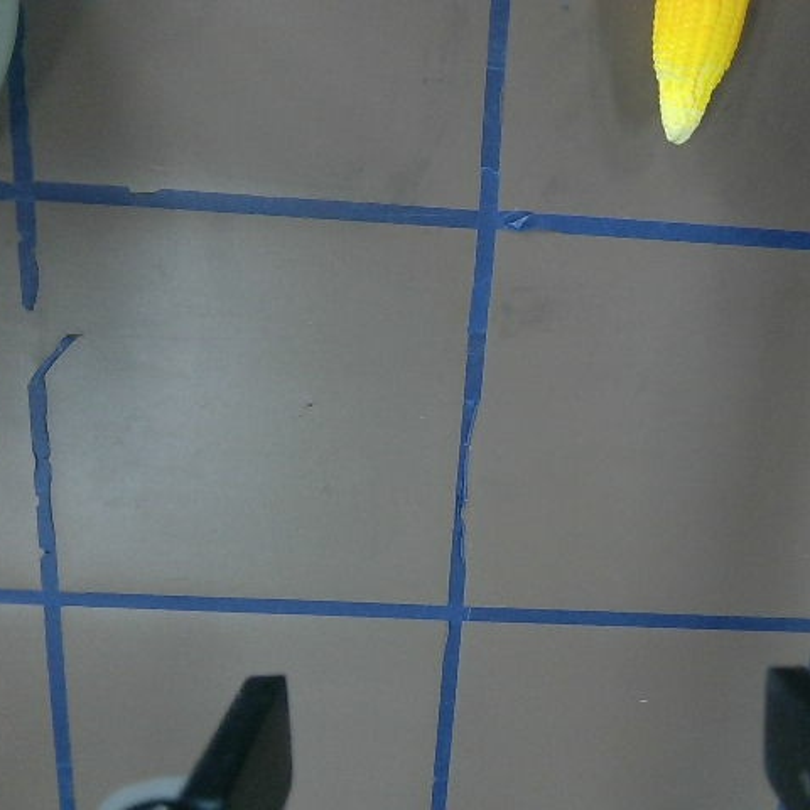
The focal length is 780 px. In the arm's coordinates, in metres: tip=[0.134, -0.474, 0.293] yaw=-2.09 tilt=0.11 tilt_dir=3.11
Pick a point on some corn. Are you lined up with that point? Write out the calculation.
Corn: at (694, 32)
Spot straight below the gripper: (461, 405)
Offset right in the image ≈ 0.112 m
Offset up in the image ≈ 0.186 m
Image right, in the arm's axes = (cos(yaw), sin(yaw)) = (cos(-2.09), sin(-2.09)) = (-0.496, -0.868)
Image up, in the arm's axes = (-sin(yaw), cos(yaw)) = (0.868, -0.496)
Move = offset right × image right + offset up × image up = 0.112 × (-0.496, -0.868) + 0.186 × (0.868, -0.496) = (0.106, -0.189) m
Target = tip + move = (0.134, -0.474) + (0.106, -0.189) = (0.240, -0.663) m
Distance to move = √(0.106² + (-0.189)²) = 0.217 m
Lined up (within 0.02 m)? 0.217 ≥ 0.02, so no
